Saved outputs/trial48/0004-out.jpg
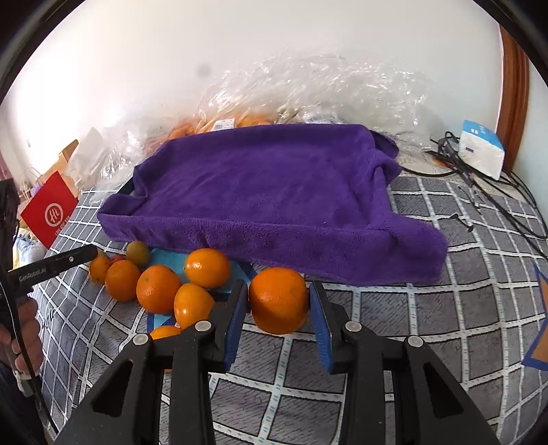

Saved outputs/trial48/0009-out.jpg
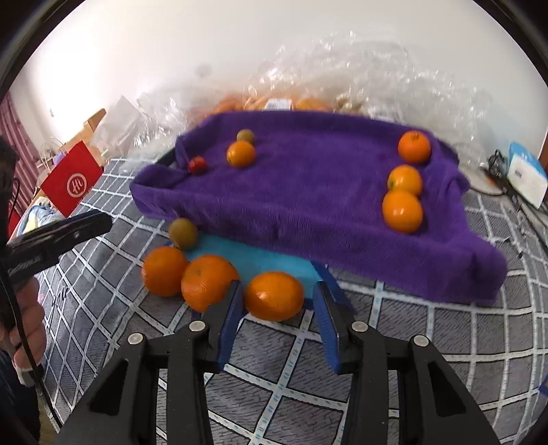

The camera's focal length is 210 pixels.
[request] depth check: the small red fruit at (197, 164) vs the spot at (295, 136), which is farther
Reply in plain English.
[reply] The spot at (295, 136) is further away.
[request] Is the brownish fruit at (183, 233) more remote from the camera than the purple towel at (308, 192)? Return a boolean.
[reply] false
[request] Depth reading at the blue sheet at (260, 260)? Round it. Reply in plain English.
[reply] I'd say 0.16 meters.
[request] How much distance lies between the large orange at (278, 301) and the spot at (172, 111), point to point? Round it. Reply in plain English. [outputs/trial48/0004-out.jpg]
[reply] Estimated: 0.57 meters.
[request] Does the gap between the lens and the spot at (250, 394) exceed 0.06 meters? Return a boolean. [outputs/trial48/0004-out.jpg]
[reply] true
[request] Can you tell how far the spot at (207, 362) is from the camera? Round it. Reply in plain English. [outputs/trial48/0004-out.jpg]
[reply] The camera is 0.06 meters from the spot at (207, 362).
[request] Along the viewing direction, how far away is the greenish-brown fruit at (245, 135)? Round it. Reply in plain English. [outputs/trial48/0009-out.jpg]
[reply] Estimated at 0.26 meters.
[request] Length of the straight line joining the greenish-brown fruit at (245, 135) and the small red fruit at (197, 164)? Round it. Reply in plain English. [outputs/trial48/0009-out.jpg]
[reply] Roughly 0.08 meters.
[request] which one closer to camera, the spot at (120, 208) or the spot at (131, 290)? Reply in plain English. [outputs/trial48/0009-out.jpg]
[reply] The spot at (131, 290) is nearer the lens.
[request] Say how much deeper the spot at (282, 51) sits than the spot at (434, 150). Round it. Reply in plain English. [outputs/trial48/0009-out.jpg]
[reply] Looks like 0.13 meters.
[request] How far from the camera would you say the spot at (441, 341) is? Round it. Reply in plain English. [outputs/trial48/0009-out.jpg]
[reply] Its depth is about 0.09 meters.
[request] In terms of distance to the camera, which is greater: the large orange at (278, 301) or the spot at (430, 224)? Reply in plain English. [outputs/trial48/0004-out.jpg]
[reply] The spot at (430, 224), by depth.
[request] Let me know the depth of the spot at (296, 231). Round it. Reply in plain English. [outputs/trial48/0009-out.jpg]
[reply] 0.14 meters or so.
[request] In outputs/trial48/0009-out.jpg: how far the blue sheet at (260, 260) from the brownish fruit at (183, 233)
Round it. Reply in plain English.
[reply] Estimated: 0.07 meters.
